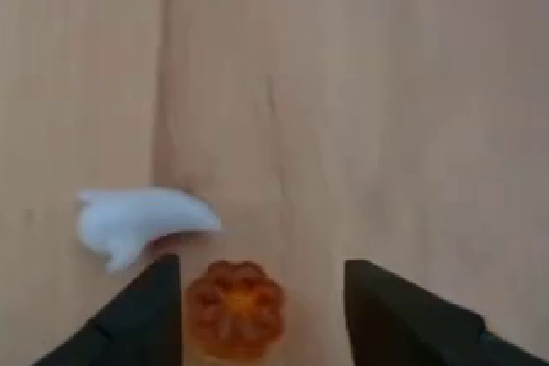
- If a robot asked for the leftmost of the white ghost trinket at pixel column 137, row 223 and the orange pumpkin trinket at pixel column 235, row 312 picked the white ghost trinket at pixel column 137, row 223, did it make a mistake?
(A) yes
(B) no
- (B)
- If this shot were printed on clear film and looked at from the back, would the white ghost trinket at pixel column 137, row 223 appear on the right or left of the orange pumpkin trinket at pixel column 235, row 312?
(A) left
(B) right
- (B)
